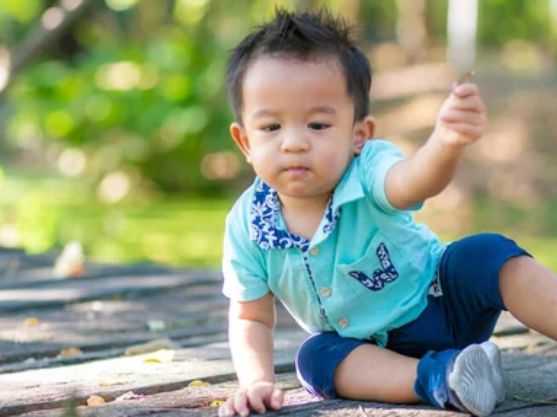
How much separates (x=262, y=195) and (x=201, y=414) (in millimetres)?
555

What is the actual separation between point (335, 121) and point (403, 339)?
0.51 meters

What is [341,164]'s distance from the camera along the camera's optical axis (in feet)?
8.20

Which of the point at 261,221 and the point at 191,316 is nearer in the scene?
the point at 261,221

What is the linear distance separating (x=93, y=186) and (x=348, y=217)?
37.9ft

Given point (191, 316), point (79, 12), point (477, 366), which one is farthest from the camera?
point (79, 12)

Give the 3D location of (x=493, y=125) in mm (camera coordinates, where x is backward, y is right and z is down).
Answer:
(-15446, 2798, -1077)

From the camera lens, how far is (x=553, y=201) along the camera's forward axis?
42.8 feet

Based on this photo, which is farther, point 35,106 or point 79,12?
point 35,106

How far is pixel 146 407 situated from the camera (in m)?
2.33

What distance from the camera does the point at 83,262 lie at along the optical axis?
15.5 ft

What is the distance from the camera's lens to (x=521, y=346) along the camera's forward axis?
10.2ft

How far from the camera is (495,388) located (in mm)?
2329

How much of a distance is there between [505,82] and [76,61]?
6.63 m

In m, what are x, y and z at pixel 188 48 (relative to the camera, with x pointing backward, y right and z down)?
(-13.82, -1.04, -1.85)

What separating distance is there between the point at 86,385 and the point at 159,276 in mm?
1914

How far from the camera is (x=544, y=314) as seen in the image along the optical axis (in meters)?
2.47

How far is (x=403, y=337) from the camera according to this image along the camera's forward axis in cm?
262

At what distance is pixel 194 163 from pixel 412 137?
3173 millimetres

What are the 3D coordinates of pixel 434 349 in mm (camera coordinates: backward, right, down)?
(-2615, 341, 309)

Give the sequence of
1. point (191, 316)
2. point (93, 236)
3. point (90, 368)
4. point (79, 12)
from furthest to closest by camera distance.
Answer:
point (93, 236)
point (79, 12)
point (191, 316)
point (90, 368)

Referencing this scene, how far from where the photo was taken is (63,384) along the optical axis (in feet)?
8.35
